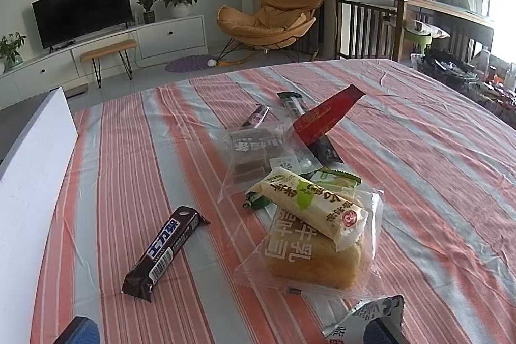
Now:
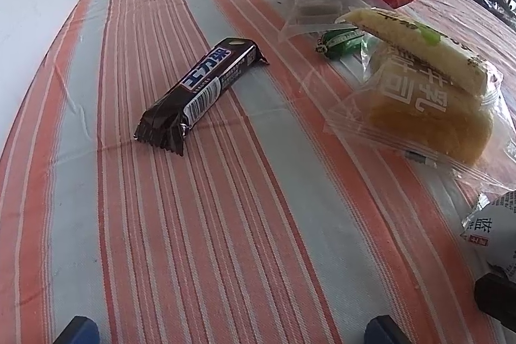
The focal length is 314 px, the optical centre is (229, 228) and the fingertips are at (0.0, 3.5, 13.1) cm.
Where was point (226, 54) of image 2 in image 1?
[176, 225]
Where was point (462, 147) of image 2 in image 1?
[339, 273]
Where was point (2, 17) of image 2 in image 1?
[22, 192]
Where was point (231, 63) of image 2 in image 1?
[178, 233]
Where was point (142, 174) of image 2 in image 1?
[128, 314]
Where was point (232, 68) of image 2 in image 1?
[179, 237]
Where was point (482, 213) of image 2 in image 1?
[342, 323]
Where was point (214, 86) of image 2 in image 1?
[167, 254]
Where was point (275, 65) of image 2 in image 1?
[214, 223]
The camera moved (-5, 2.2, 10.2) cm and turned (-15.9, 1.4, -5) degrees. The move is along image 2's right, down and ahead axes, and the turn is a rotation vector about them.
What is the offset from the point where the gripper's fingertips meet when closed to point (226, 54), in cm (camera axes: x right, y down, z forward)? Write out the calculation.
In image 1: (176, 225)
Lens distortion: too large to triangulate
Estimated depth: about 16.9 cm
Right of the camera: about -0.2 cm
Down from the camera: about -10.5 cm
From the fingertips = (right, down, depth) - fingertips = (-0.2, -10.5, 16.9) - (0.0, 3.5, 13.1) = (-0.2, -14.0, 3.8) cm
Between the fingers? no
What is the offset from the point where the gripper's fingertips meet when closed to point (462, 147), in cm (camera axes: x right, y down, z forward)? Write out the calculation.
In image 1: (339, 273)
Lens distortion: too large to triangulate
Estimated depth: about 12.6 cm
Right of the camera: about 12.1 cm
Down from the camera: about -4.2 cm
From the fingertips = (right, down, depth) - fingertips = (12.1, -4.2, 12.6) - (0.0, 3.5, 13.1) = (12.1, -7.7, -0.5) cm
Between the fingers? no
